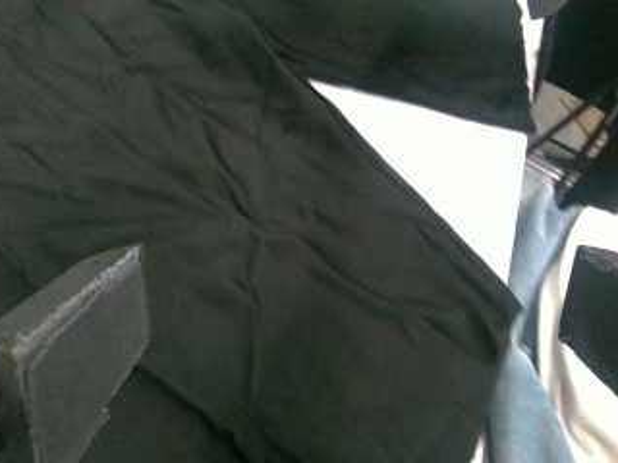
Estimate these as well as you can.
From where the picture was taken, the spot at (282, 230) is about 20.1 centimetres away.
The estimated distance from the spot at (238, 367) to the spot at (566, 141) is 140.5 centimetres.
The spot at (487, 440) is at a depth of 26.5 centimetres.
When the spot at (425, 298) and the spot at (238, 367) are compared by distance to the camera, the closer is the spot at (238, 367).
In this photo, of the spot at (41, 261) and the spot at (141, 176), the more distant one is the spot at (141, 176).
